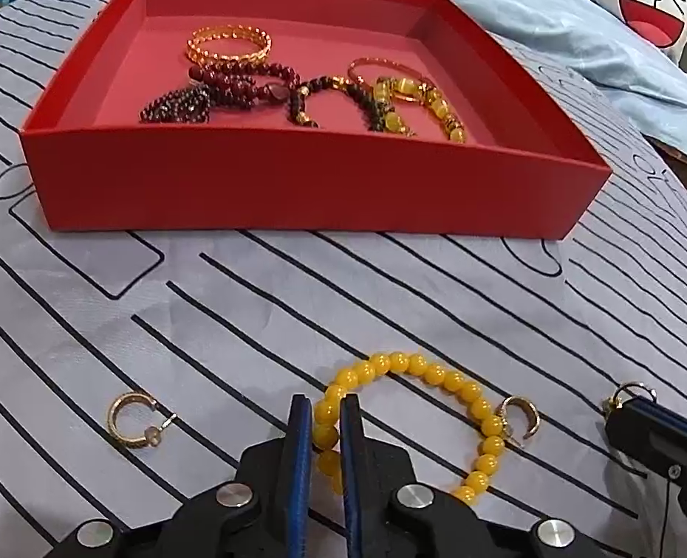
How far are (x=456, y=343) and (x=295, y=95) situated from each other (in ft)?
0.52

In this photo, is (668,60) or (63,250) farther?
(668,60)

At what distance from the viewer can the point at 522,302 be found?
18.6 cm

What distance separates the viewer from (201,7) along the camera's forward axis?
0.956 ft

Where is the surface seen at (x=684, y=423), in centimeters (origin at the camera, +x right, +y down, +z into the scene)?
(12.5, 5.1, 12.6)

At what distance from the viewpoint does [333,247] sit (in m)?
0.18

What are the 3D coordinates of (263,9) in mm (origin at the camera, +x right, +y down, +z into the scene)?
(-60, -209, 305)

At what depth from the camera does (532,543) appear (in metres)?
0.06

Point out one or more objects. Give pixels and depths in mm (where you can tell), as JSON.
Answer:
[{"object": "yellow bead bracelet", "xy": [420, 367]}, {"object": "gold hoop earring", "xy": [520, 419]}, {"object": "red box", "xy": [309, 187], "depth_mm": 160}, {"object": "gold bangle", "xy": [228, 44]}, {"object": "small gold earring", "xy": [631, 392]}]

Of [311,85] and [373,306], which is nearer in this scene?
[373,306]

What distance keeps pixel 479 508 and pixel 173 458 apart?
0.317 ft

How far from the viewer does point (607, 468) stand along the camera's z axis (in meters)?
0.14

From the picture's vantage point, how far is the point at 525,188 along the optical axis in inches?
6.99

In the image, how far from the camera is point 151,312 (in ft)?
0.47

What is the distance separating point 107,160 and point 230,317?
6.8 centimetres

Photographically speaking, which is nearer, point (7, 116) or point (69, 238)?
point (69, 238)

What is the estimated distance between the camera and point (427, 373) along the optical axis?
0.502 ft

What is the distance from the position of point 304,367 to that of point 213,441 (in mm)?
39
